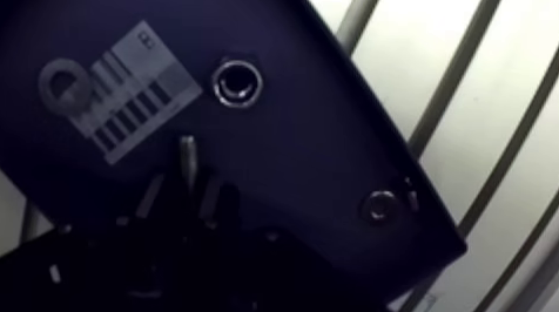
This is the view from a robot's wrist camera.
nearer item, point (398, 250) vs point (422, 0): point (422, 0)
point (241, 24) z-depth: 160mm
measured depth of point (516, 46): 177mm
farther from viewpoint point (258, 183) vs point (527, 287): point (527, 287)
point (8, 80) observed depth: 158mm
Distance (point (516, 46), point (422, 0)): 52mm
